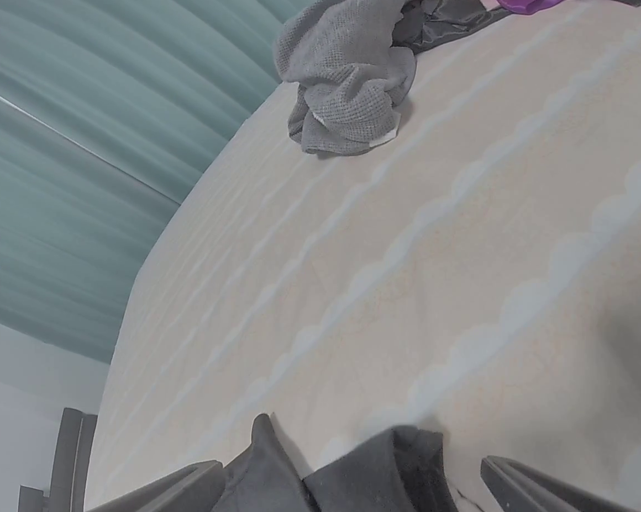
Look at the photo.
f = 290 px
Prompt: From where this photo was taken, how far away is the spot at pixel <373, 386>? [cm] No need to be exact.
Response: 13 cm

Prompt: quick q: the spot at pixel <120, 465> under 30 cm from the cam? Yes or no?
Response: no

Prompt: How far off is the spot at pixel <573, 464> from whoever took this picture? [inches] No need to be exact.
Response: 2 in

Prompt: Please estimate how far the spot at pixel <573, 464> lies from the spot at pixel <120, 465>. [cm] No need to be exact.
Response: 63 cm

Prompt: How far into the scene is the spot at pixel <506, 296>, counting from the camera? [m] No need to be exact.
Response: 0.11 m

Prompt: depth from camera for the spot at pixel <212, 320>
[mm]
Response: 311 mm

